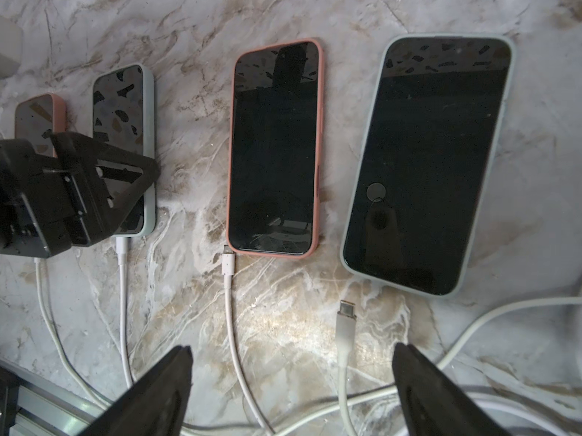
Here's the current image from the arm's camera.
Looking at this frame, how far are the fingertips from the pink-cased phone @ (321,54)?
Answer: roughly 17.8 centimeters
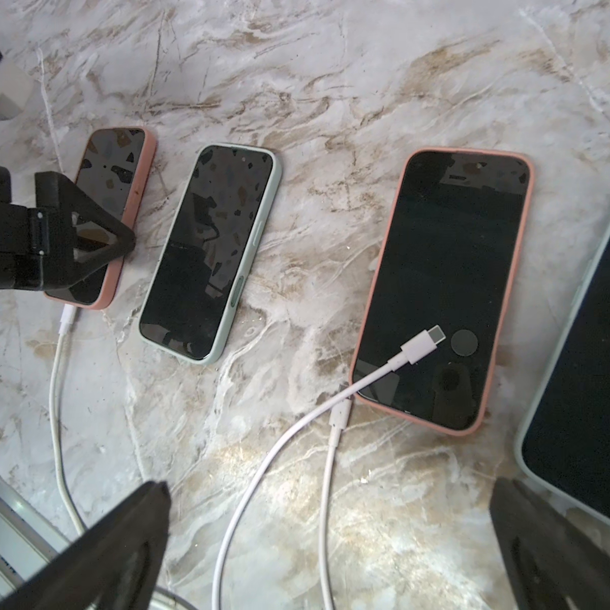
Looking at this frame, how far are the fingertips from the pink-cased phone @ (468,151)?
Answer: roughly 18.8 centimeters
